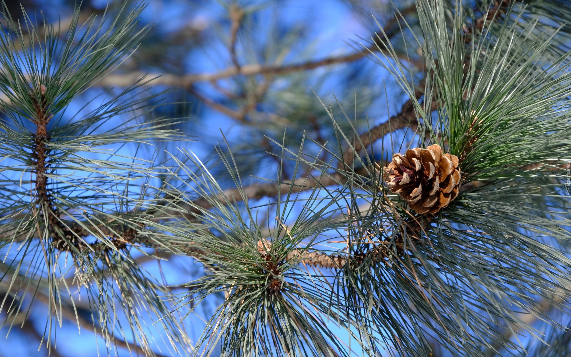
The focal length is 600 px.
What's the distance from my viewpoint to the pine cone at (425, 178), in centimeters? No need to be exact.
55 cm.
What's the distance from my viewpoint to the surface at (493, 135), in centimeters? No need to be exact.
57 cm.
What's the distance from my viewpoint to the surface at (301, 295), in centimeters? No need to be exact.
59 cm.
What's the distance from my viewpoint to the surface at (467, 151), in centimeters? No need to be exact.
57 cm.
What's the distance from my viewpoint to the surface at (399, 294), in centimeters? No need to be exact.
58 cm.
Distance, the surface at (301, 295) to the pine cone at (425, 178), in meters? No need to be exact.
0.16 m.
